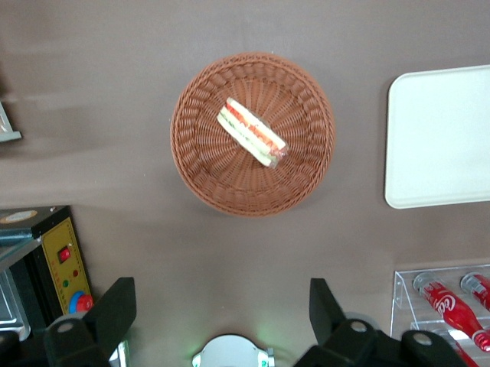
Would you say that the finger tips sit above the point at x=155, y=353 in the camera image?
Yes.
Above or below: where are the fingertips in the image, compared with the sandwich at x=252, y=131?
The fingertips appear below the sandwich at x=252, y=131 in the image.
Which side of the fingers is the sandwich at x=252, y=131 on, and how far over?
Best guess: 0.023 m to the right.
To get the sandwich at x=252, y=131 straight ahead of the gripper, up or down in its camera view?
Up, as the camera sees it.
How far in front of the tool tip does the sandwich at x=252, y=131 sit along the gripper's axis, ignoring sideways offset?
Estimated 0.343 m.
